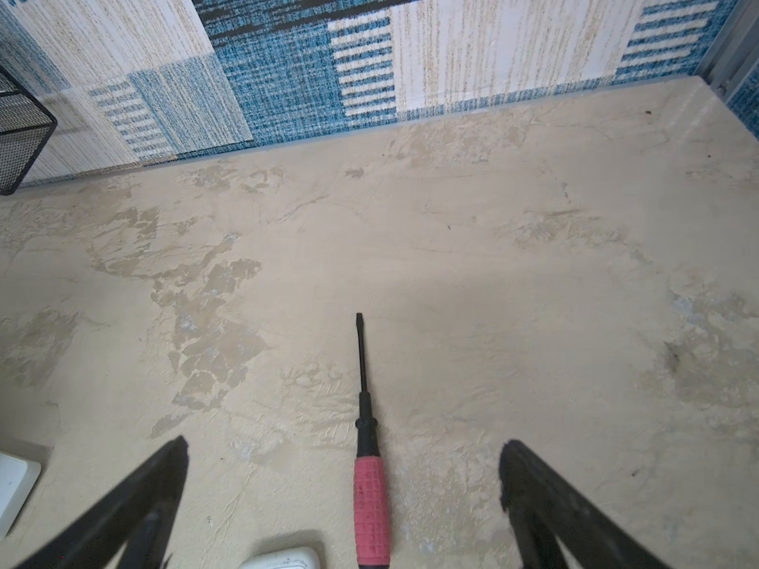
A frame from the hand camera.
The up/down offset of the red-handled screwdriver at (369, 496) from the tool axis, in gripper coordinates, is 4.6 inches down.
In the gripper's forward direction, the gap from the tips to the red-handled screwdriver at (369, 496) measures 2.4 inches.
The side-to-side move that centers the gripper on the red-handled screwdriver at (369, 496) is 0.7 inches right.
